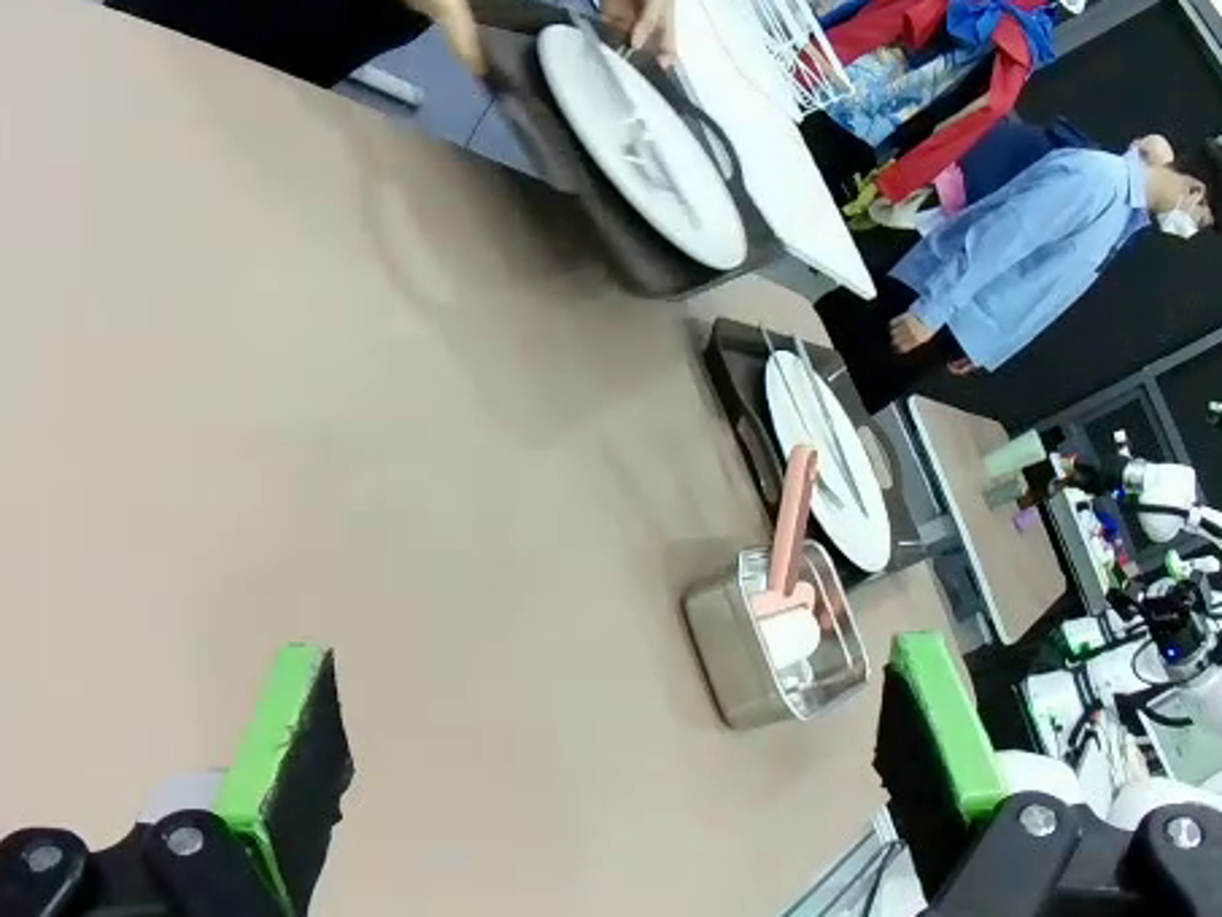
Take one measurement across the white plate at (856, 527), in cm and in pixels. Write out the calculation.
Real size ≈ 25.6 cm
Edge pixels: (776, 351), (881, 570)
Apparent size = √((881 - 776)² + (570 - 351)²) = 243 px
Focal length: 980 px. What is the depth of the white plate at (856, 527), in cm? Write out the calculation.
Distance from the camera = focal length · real size / apparent size = 980 · 25.6 / 243 = 103.2 cm
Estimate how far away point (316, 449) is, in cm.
46.9
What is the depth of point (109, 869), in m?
0.092
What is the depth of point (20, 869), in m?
0.084
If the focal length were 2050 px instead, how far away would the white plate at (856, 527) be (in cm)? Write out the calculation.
Distance from the camera = focal length · real size / apparent size = 2050 · 25.6 / 243 = 216.0 cm
